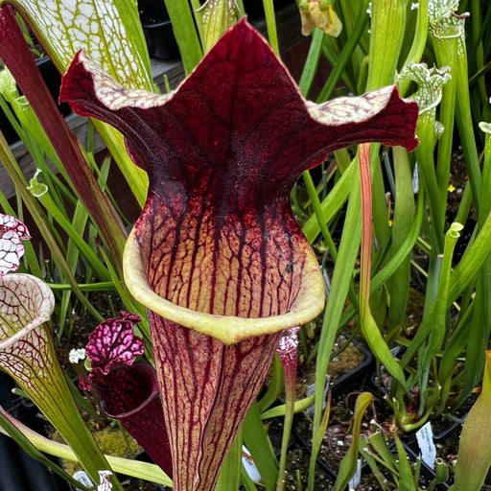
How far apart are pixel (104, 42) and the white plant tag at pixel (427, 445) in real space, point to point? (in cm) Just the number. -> 55.1
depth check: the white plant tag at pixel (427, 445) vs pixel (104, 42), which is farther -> white plant tag at pixel (427, 445)
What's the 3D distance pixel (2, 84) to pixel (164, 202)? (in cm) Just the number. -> 27.7
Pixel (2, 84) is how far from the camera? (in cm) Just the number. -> 83.9
